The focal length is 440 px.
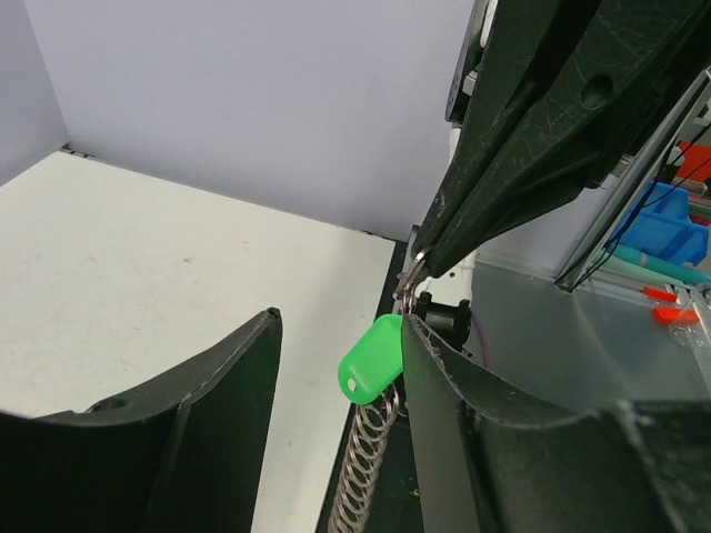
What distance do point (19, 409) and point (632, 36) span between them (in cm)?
65.9

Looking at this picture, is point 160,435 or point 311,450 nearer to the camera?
point 160,435

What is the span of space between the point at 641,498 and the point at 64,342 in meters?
0.68

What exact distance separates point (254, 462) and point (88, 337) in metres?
0.57

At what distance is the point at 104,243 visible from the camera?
27.83 inches

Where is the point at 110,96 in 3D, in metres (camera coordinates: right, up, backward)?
(-0.456, 0.330, -0.811)

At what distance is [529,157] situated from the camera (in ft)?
0.47

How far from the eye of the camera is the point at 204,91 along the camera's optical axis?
29.84 inches

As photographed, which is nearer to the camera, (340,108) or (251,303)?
(251,303)

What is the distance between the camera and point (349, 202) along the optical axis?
833mm

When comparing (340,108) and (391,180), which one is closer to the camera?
(340,108)

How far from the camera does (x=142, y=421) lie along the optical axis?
0.06 m

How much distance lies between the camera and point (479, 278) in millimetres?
779

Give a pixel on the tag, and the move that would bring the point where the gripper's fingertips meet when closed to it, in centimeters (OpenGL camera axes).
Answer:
[372,355], offset (1.3, -1.8, -3.3)

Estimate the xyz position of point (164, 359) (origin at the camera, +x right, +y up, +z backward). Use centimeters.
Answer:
(-24.9, -11.6, -57.6)

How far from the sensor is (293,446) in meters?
0.52

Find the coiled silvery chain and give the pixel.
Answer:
(364, 455)

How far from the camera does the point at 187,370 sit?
9.4cm

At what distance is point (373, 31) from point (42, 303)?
612 mm
